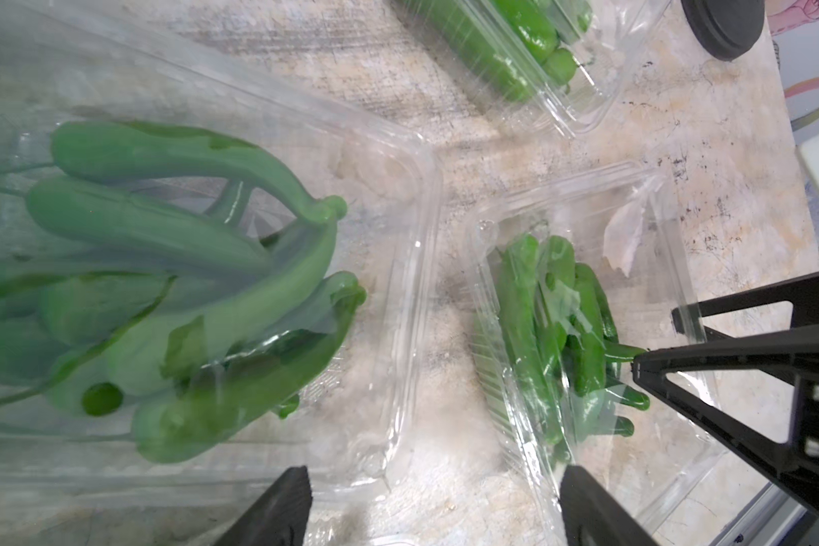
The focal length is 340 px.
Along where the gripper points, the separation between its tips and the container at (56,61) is 4.1 in.
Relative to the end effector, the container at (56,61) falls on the left.
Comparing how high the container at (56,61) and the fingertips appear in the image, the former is higher.
